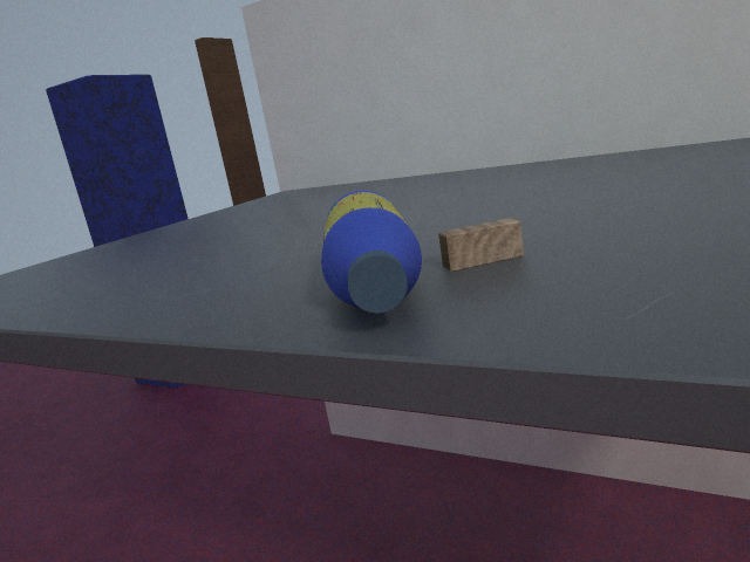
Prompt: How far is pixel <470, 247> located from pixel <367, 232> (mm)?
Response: 107 millimetres.

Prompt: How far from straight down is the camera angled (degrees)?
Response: 75°.

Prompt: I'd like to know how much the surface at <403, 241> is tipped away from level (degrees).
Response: 63°.

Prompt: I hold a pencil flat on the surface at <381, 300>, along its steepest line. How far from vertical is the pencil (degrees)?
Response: 0°.

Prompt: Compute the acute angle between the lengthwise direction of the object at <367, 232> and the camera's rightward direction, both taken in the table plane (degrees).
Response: 86°.

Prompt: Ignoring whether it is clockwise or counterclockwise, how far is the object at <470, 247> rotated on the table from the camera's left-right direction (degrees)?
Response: 12°.

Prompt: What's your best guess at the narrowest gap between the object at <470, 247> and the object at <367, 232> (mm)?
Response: 22 millimetres.

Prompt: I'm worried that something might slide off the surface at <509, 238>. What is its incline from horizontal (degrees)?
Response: 90°.

